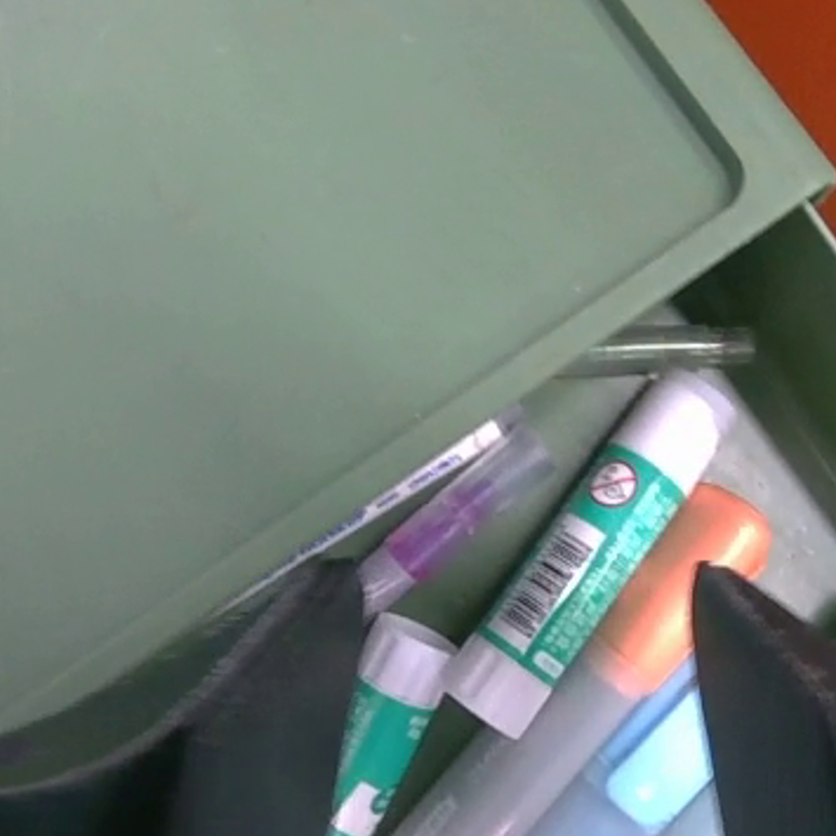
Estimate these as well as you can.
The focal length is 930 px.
> Along the approach direction, how far must the gripper still advance to reach the green-and-white glue stick at x=403, y=660?
0.9 cm
> sideways move needed to align with the green-and-white glue stick at x=403, y=660?
A) 2.5 cm to the left B) 2.5 cm to the right
A)
